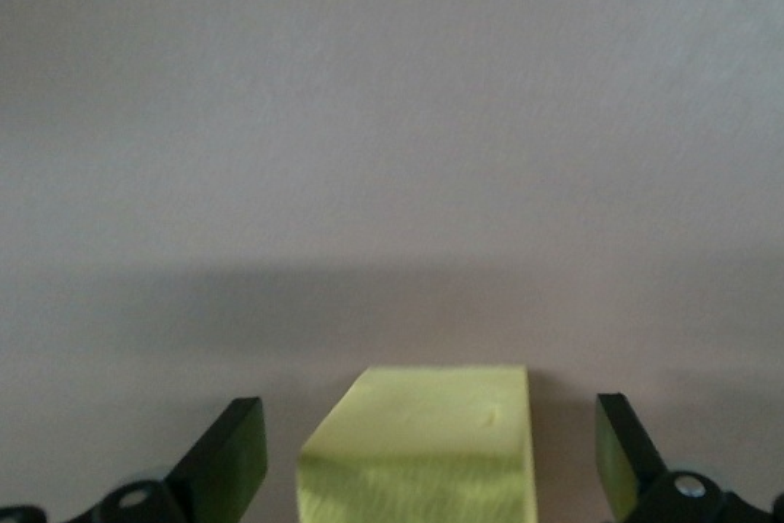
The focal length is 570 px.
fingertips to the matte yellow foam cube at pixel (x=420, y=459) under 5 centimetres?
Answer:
Yes.
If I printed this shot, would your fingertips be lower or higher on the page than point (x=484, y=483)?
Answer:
Higher.
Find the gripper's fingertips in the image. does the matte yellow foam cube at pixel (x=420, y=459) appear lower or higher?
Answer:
Lower.
